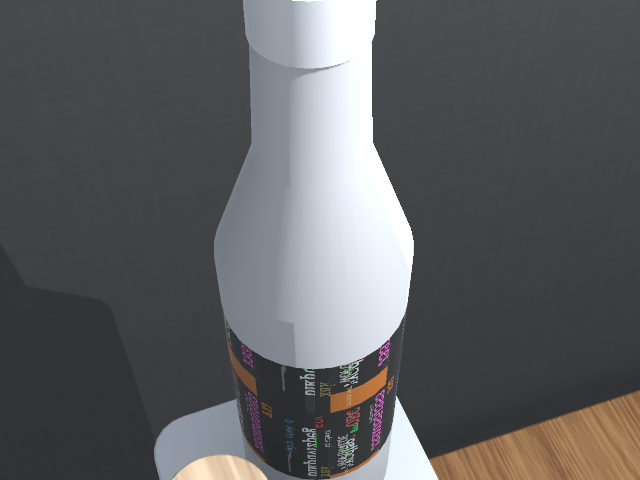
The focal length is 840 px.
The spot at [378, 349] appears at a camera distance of 254 mm.
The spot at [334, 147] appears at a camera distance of 203 mm.
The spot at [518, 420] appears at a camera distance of 648 mm.
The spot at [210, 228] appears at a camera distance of 377 mm.
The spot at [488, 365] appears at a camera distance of 564 mm.
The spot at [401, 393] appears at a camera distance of 552 mm.
